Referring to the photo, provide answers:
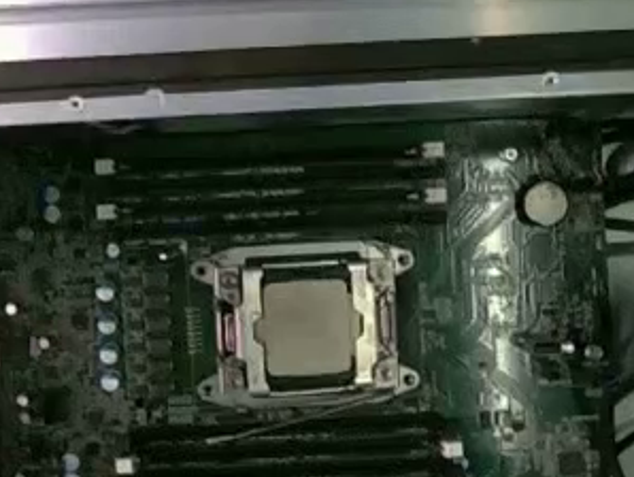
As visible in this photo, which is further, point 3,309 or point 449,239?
point 449,239

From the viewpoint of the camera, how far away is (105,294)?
1.012 feet

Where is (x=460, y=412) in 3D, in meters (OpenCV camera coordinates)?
(0.053, 0.065, 0.327)

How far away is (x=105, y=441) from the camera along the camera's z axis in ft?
1.016

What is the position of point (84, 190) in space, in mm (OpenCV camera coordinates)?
(-87, -18, 306)

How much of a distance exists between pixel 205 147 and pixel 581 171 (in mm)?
142

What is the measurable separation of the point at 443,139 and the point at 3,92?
160 mm

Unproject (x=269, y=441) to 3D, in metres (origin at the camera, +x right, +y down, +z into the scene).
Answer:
(-0.018, 0.076, 0.316)

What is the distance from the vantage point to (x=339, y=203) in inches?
12.53

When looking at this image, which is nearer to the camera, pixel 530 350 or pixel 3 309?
pixel 3 309

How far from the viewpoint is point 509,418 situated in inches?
13.03

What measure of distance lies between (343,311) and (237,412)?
0.054 meters

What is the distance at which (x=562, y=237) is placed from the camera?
0.332 metres

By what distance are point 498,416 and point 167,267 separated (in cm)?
13.7

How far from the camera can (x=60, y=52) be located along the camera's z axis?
321 mm

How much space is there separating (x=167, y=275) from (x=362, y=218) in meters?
0.076

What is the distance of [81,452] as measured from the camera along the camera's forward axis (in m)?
0.309

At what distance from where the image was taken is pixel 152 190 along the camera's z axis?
309 mm

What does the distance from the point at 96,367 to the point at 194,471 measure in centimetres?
5.4

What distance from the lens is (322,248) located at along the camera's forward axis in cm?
31.8
